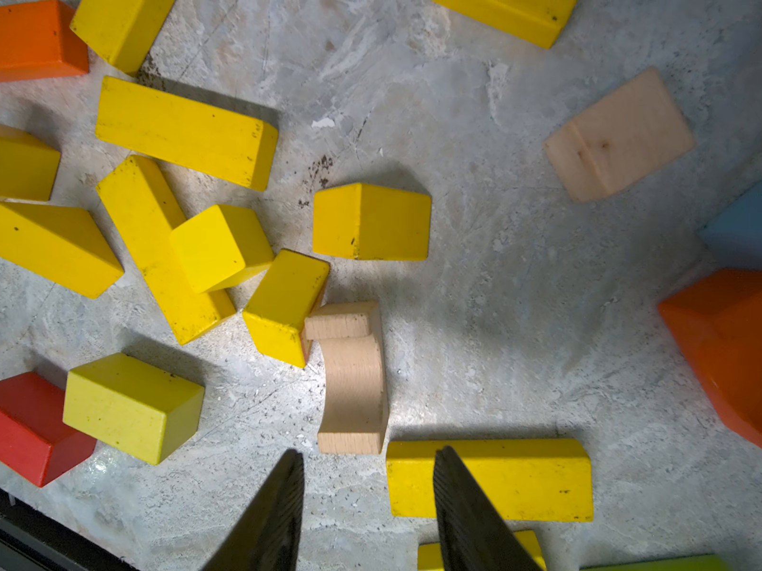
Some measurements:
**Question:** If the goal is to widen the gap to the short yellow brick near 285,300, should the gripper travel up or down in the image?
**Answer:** Down.

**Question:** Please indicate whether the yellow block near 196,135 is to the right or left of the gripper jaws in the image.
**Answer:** Left.

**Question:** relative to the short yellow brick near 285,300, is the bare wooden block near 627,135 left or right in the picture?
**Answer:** Right.

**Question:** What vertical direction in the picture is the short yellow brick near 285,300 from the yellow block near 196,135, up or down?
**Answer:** Down.

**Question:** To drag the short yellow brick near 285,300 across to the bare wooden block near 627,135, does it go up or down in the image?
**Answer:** Up.

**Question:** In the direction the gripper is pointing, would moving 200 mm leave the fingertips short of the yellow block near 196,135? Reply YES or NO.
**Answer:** NO.

